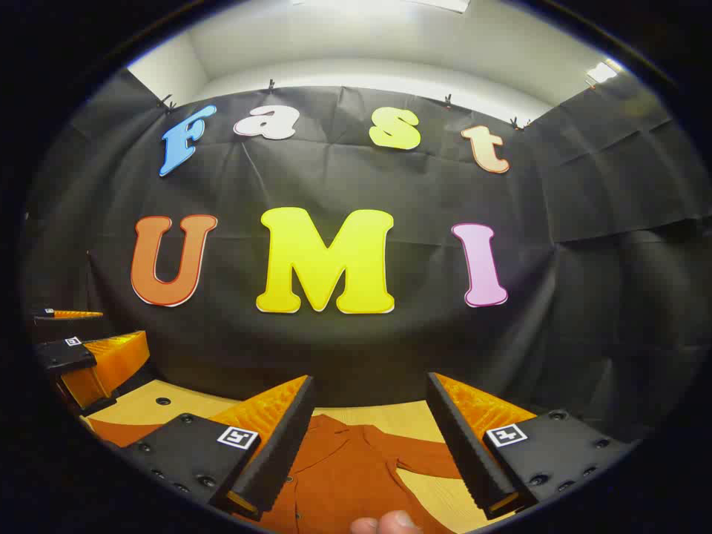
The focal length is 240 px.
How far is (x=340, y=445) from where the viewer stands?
15.06 inches

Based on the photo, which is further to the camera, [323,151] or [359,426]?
[323,151]

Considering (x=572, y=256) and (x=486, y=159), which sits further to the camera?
(x=486, y=159)

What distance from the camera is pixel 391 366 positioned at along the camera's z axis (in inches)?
24.64

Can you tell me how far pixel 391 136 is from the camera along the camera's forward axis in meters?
0.806

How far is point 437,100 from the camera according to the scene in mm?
901

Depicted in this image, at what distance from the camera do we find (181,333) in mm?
516

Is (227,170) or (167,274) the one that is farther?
(227,170)

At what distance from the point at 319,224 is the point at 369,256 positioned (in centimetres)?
17.4

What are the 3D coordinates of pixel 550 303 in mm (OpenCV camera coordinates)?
(795, 166, 727)

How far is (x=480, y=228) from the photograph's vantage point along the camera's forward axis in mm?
756

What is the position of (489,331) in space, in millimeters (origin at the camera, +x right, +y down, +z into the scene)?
(445, 244, 685)

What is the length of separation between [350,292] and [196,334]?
0.462 m

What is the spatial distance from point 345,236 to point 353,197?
0.504ft

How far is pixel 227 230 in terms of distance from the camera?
60.2 cm

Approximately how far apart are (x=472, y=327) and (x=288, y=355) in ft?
1.839

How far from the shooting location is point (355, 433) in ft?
1.464

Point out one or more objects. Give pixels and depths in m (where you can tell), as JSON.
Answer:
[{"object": "white ceiling", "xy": [355, 44]}, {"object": "counter", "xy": [407, 419], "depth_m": 0.532}]
